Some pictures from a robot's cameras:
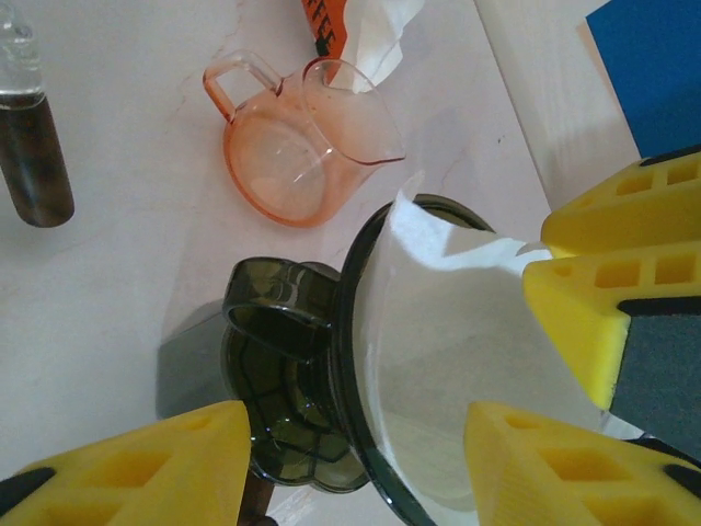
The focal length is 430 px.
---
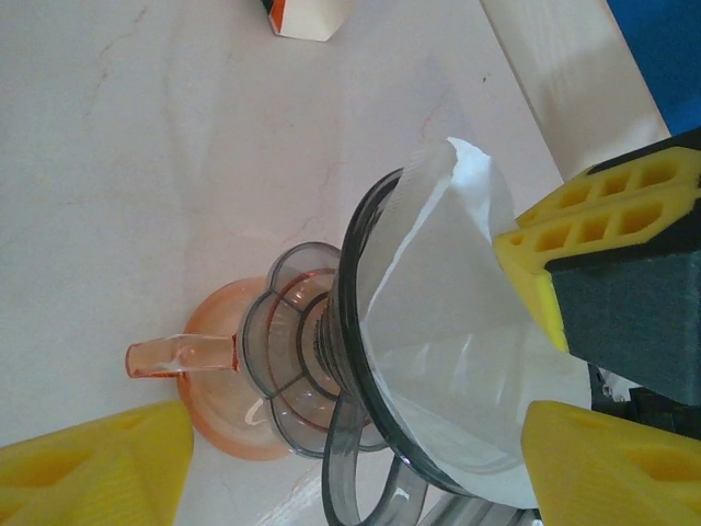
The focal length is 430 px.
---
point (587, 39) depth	59.6 cm
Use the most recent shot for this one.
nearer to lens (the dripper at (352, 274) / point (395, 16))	the dripper at (352, 274)
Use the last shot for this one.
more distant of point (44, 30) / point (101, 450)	point (44, 30)
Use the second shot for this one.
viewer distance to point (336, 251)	20.6 cm
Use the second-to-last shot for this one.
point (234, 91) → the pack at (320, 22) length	12.7 cm
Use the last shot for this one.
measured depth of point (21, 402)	19.1 cm
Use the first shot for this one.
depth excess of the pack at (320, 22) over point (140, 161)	12.8 cm
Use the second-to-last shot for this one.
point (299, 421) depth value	17.1 cm
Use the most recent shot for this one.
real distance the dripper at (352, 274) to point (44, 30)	25.9 cm
